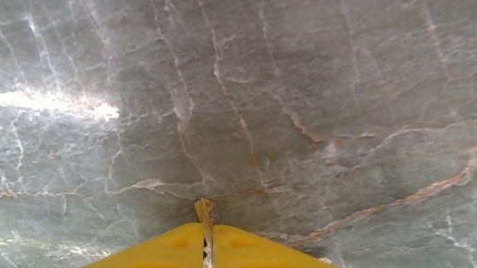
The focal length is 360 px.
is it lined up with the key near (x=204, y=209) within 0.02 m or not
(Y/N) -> Y
